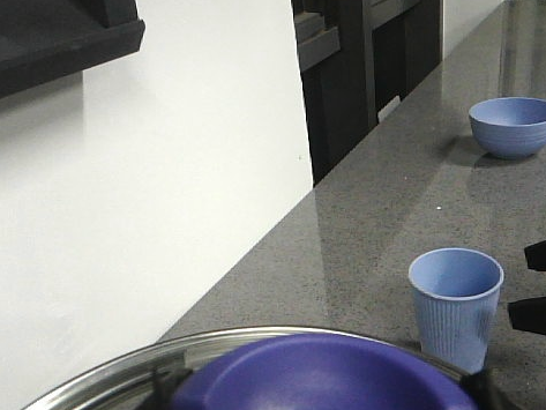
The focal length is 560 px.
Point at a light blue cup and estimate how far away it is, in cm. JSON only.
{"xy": [455, 282], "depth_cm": 53.0}
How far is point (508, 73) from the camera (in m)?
1.347
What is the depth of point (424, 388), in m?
0.098
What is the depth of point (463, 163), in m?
0.929
